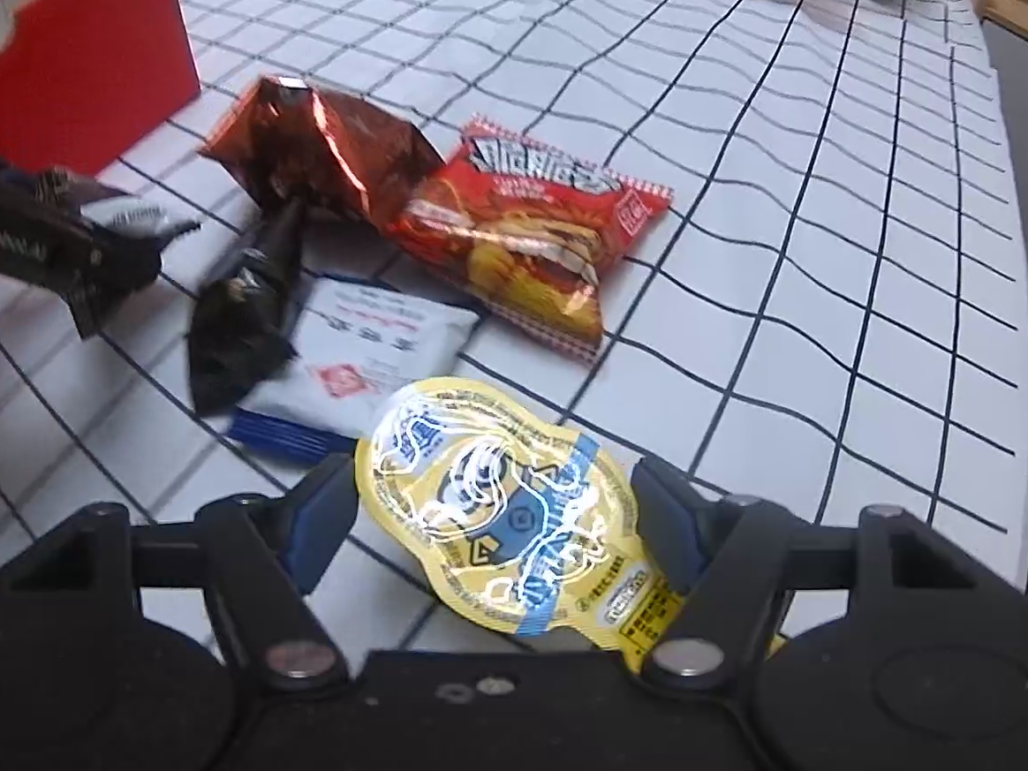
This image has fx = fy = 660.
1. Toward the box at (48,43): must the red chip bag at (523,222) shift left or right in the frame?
left
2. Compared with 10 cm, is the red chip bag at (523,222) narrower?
yes
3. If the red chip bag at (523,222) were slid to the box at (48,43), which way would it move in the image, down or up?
up
